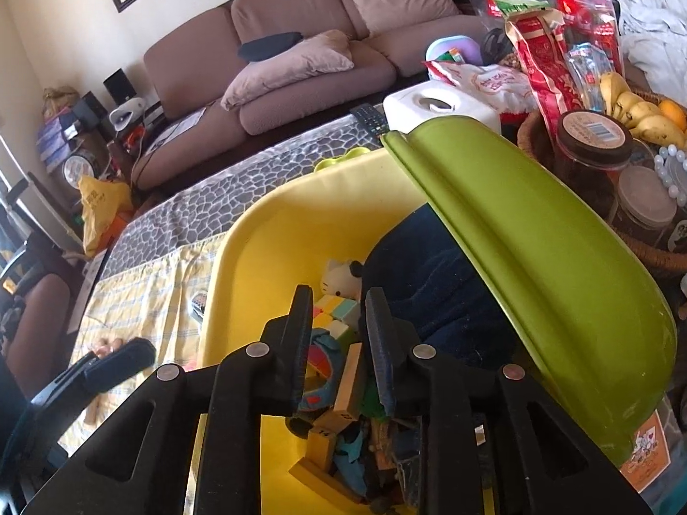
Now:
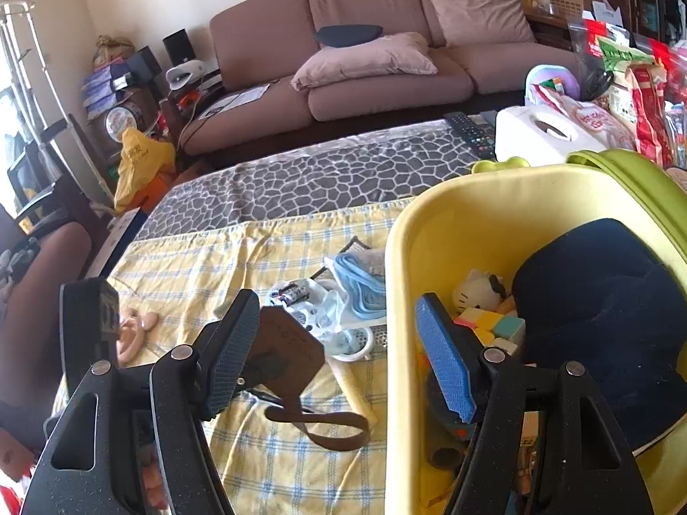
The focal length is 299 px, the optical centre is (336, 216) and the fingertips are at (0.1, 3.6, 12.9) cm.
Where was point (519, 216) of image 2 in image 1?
[360, 203]
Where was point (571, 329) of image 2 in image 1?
[393, 307]
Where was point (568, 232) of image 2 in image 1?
[417, 209]
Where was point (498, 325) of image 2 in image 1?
[336, 309]
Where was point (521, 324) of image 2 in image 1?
[353, 306]
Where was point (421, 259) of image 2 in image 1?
[267, 262]
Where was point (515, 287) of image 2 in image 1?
[364, 270]
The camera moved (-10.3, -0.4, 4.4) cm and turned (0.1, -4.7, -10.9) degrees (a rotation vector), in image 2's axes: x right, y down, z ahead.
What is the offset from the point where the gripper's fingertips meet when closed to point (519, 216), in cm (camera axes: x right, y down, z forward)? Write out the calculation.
In image 1: (360, 203)
Lens distortion: too large to triangulate
Depth by eye ≈ 19.7 cm
Right of the camera ≈ 13.9 cm
Down from the camera ≈ 0.0 cm
Offset = (right, down, depth) - fingertips = (13.9, 0.0, 19.7) - (0.1, 3.6, 12.9) = (13.8, -3.6, 6.8) cm
Between the fingers? no
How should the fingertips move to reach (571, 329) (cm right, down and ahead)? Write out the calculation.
In image 1: (393, 307)
Lens distortion: too large to triangulate
Depth by eye ≈ 12.8 cm
Right of the camera ≈ 14.1 cm
Down from the camera ≈ 6.8 cm
Offset = (right, down, depth) - fingertips = (14.1, 6.8, 12.8) - (0.1, 3.6, 12.9) = (14.0, 3.2, -0.1) cm
Between the fingers? no
